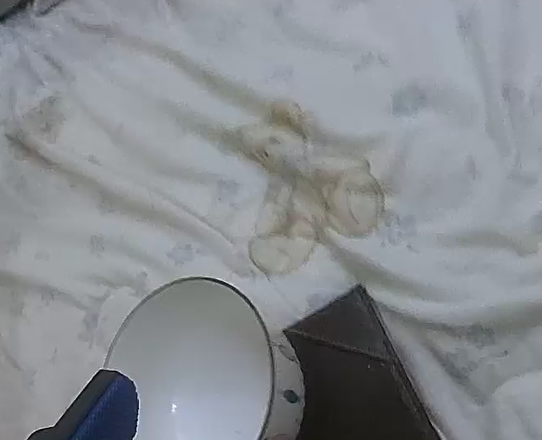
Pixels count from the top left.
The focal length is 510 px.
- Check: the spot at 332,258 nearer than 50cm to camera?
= Yes
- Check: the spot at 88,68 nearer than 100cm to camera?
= Yes
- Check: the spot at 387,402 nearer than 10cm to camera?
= No
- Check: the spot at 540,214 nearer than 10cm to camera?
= No
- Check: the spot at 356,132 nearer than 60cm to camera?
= Yes
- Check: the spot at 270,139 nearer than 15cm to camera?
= No
